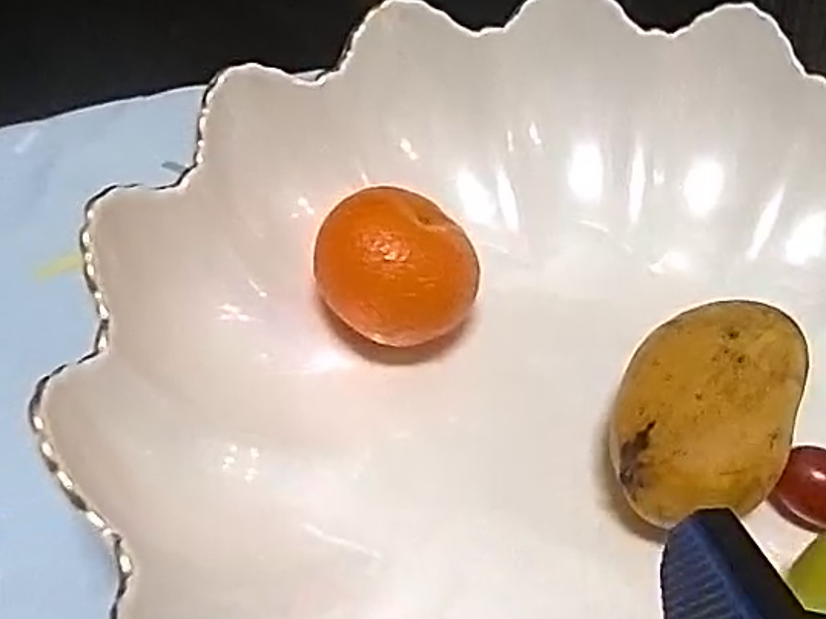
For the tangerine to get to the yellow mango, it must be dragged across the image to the right.
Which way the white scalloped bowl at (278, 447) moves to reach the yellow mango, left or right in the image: right.
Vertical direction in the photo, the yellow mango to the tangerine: up.
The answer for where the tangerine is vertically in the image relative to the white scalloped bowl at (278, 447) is up.
